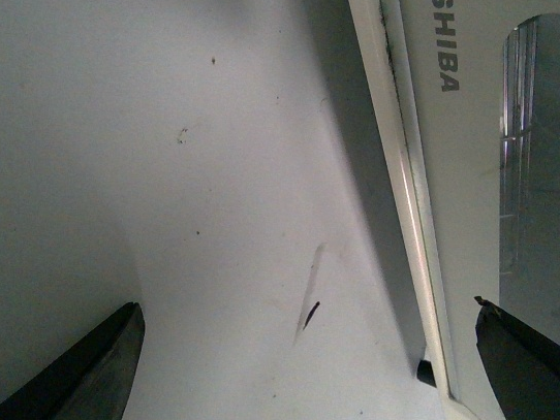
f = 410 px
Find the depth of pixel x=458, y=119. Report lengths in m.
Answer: 0.12 m
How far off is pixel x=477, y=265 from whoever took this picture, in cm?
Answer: 16 cm
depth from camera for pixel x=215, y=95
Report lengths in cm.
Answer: 11 cm
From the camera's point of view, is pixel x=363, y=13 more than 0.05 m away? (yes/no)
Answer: yes
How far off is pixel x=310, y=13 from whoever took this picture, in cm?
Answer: 15 cm
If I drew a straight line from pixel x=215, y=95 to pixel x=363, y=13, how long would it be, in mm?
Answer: 45 mm
